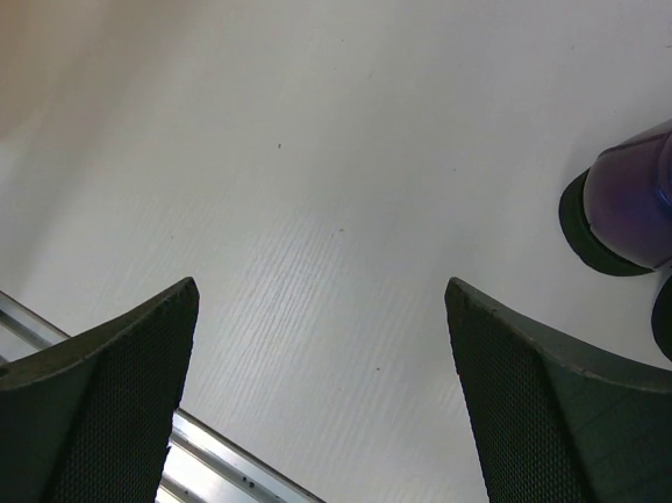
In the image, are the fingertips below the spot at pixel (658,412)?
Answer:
no
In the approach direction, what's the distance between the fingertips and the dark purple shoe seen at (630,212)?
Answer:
2.6 in
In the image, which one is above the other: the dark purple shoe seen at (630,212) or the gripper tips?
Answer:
the dark purple shoe seen at (630,212)
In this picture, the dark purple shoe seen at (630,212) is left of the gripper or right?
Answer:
right
